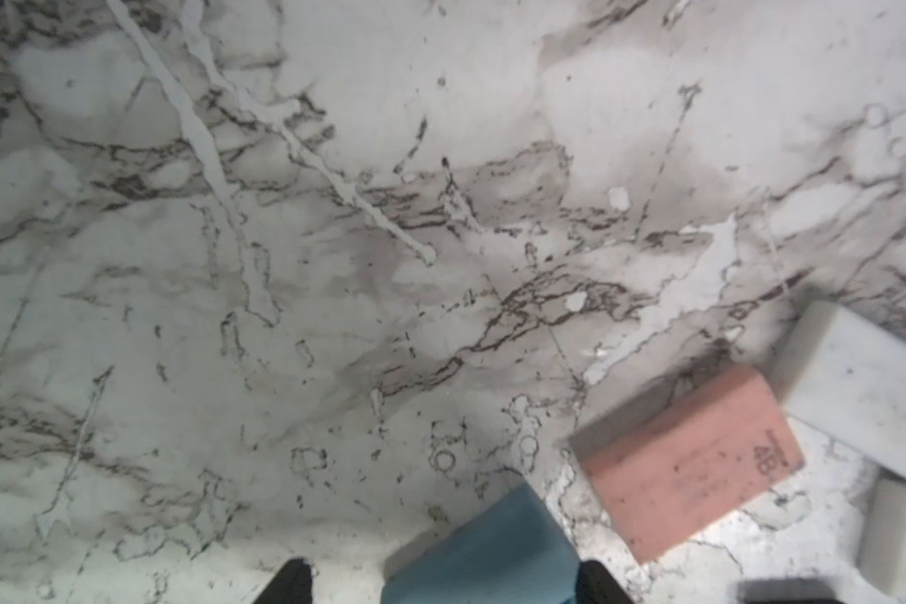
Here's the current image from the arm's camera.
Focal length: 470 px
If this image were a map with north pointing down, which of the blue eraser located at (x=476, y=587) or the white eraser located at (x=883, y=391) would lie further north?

the blue eraser

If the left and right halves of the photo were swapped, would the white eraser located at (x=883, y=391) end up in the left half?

yes

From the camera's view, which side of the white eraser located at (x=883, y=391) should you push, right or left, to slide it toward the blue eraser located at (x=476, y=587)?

right

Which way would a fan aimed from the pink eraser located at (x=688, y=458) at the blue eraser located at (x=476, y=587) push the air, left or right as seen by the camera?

left

